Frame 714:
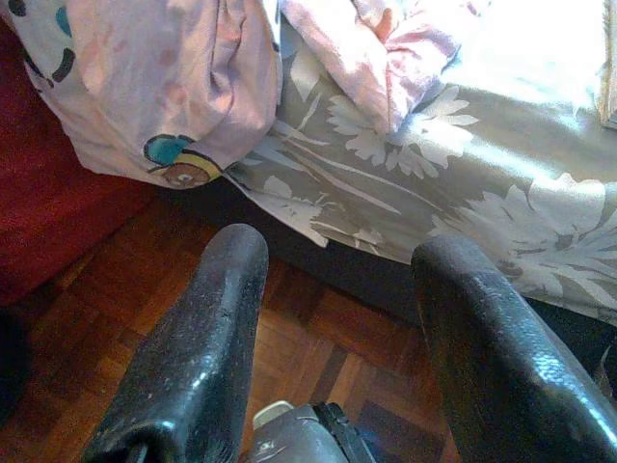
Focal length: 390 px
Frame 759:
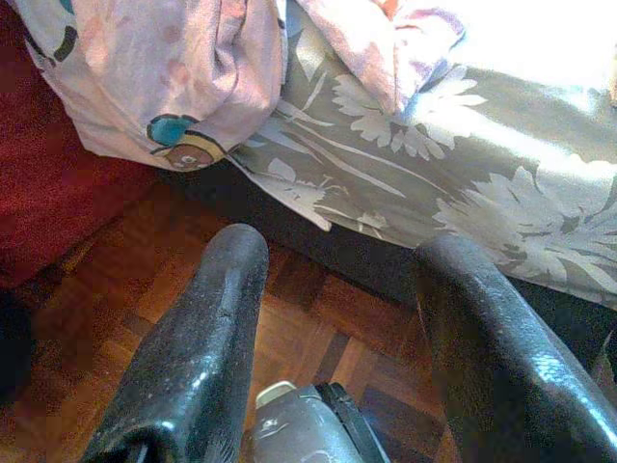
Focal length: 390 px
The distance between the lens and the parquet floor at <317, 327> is 61.7 cm.
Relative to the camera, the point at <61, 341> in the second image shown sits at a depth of 61.1 cm.
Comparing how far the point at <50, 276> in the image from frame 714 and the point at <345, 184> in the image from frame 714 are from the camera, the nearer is the point at <345, 184> in the image from frame 714.
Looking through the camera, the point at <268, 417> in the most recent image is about 25.8 cm away.
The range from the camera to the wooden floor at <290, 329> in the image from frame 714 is 62.7 cm.
